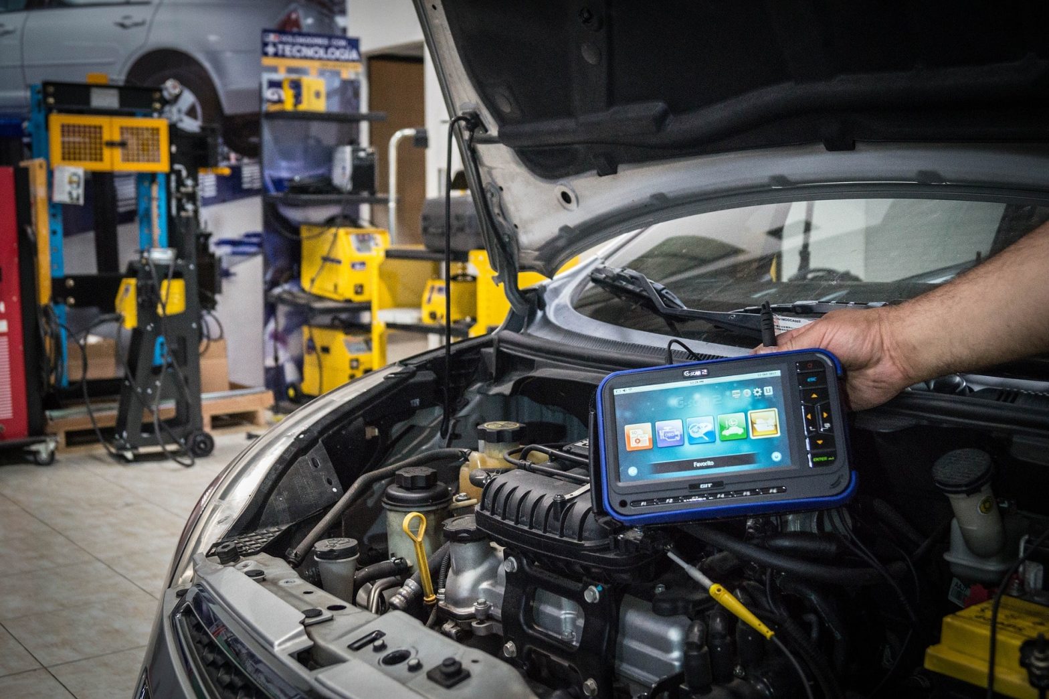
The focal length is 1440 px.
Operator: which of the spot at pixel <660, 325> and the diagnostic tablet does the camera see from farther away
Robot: spot at pixel <660, 325>
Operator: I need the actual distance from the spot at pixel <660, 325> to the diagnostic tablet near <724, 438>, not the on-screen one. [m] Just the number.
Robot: 0.42
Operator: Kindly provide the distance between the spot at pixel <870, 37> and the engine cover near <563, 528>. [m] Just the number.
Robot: 0.66
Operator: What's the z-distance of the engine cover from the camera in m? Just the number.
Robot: 1.70
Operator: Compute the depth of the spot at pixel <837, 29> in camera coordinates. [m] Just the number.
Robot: 1.60
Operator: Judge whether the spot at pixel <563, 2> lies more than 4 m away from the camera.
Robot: No
